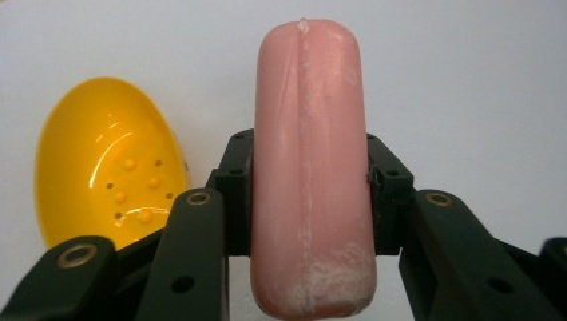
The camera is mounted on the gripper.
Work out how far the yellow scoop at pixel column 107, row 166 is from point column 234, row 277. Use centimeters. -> 10.5
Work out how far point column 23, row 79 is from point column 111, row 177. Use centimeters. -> 13.9
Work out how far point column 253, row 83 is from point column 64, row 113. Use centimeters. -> 12.9
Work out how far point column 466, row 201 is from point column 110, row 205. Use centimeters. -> 23.6
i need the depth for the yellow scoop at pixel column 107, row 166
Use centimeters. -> 17.9
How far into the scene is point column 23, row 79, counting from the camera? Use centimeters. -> 23.2
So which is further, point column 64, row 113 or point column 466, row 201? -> point column 466, row 201
